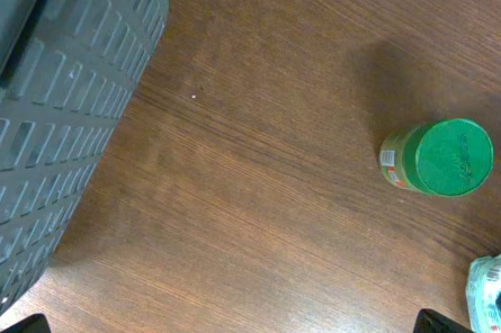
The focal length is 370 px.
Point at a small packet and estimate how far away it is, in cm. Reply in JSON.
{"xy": [500, 273], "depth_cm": 36.0}
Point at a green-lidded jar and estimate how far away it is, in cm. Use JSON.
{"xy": [435, 155], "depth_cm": 30.4}
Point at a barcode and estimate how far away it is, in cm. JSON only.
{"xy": [387, 155], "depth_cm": 36.0}
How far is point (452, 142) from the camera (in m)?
0.302
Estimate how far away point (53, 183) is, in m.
0.272
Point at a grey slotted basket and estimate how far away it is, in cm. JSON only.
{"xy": [15, 145], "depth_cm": 18.2}
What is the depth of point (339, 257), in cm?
40.0
